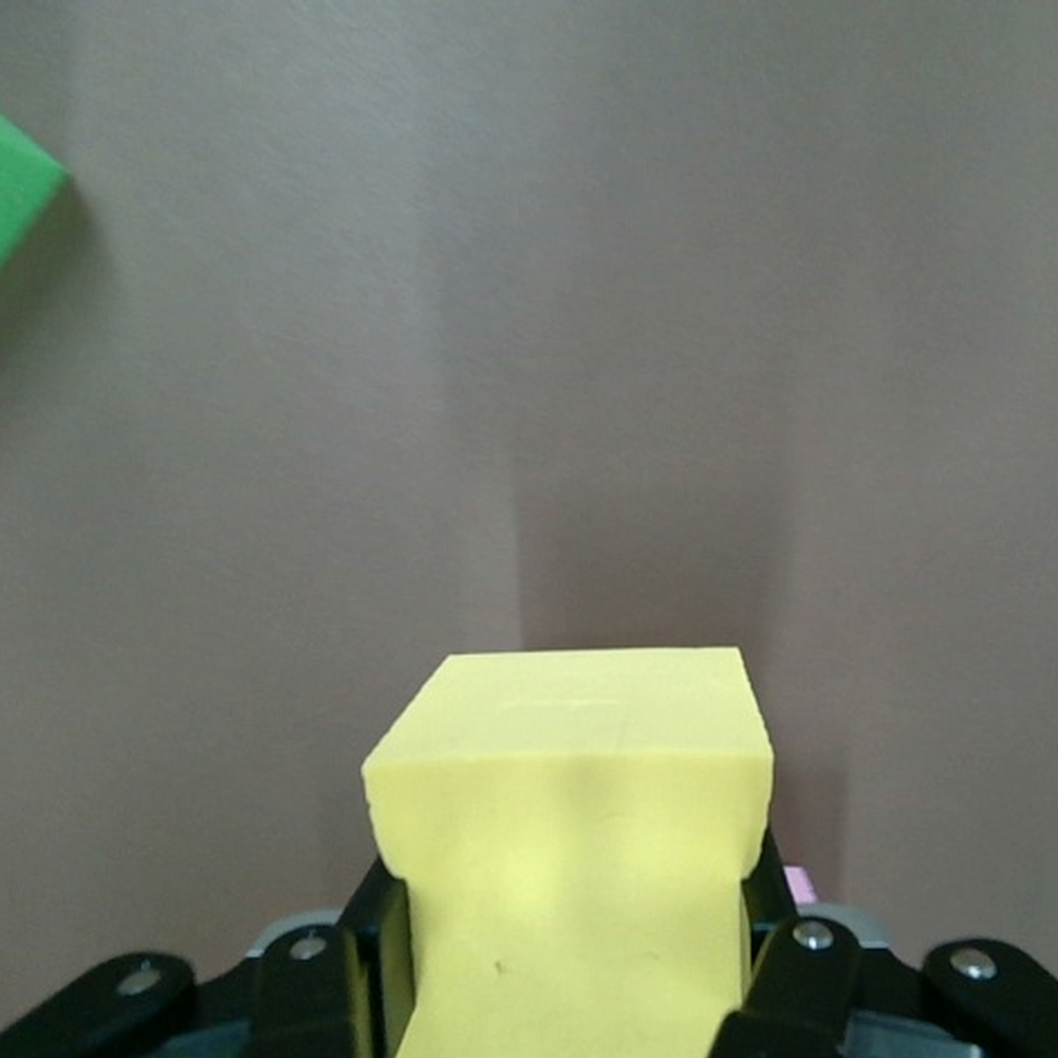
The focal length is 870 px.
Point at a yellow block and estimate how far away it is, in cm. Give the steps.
Pixel: (572, 801)
Edges: (386, 861), (754, 861)
Span in pixels = 754 − 386 = 368 px
Physical span ≈ 5.6 cm
Depth = focal length × physical span / span in pixels = 870 × 5.6 / 368 = 13.2 cm
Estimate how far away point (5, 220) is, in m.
0.208
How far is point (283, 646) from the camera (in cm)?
23.6
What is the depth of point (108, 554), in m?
0.230
